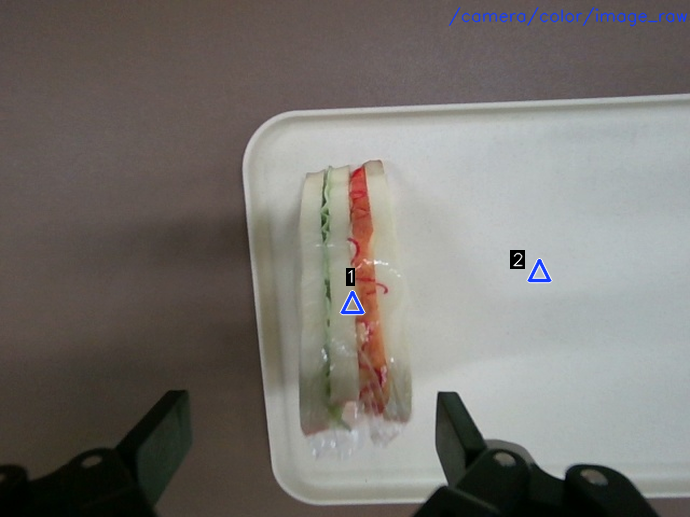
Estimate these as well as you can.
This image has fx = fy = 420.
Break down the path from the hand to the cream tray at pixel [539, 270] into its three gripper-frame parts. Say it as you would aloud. Thirteen centimetres to the right, three centimetres up and eleven centimetres forward
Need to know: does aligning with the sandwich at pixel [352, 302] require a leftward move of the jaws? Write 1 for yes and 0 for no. 0
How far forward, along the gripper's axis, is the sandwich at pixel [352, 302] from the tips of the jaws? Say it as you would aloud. Four centimetres
